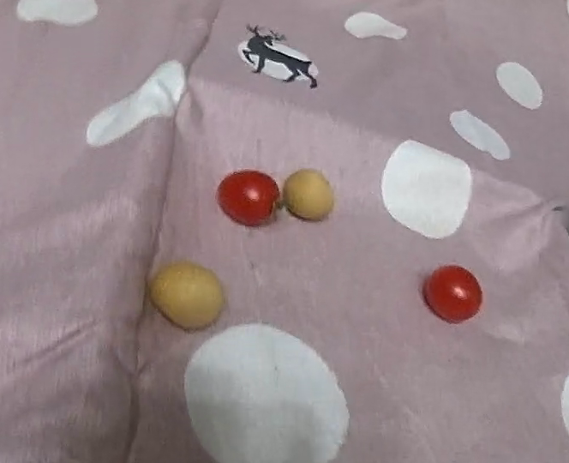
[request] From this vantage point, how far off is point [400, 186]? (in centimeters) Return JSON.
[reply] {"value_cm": 32.7}
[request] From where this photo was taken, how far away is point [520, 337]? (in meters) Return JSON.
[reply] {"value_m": 0.279}
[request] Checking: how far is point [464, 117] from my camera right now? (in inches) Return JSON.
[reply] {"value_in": 19.1}
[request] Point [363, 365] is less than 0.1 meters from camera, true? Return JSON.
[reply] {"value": false}
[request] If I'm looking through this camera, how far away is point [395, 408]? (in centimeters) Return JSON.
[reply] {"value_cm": 21.6}
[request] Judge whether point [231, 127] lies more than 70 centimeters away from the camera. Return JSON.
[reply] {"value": false}
